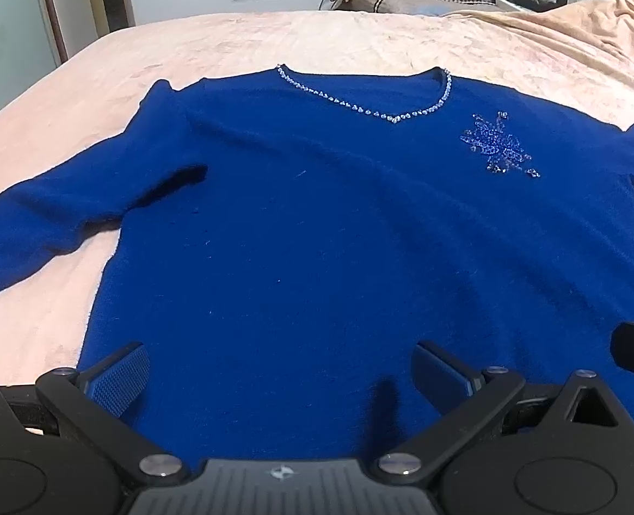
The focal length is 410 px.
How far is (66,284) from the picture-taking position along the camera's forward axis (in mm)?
192

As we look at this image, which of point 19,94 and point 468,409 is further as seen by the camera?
point 19,94

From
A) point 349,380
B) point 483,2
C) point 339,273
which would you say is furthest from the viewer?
point 483,2

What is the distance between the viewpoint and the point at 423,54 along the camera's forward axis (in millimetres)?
465

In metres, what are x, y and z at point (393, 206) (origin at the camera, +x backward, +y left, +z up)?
(-0.227, -0.043, 0.029)

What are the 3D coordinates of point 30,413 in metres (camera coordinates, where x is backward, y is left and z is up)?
(-0.075, 0.067, -0.038)

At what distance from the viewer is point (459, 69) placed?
1.410ft

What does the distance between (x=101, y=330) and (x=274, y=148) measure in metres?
0.166

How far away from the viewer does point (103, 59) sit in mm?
485

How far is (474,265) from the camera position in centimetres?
19.4

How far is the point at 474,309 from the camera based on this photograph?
17.5cm

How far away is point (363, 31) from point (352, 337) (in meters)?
0.522

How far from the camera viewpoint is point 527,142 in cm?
29.8

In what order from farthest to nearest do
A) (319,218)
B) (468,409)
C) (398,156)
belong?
(398,156) → (319,218) → (468,409)

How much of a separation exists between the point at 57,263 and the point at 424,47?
1.644ft

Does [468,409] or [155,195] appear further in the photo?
[155,195]

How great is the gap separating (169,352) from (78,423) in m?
0.096

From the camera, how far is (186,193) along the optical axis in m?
0.243

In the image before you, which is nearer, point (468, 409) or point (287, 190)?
point (468, 409)

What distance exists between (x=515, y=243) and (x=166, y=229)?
0.634ft

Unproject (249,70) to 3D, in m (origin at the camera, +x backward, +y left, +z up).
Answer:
(-0.408, 0.071, 0.203)

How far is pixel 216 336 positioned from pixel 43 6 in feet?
5.247

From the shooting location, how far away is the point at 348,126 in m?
0.303
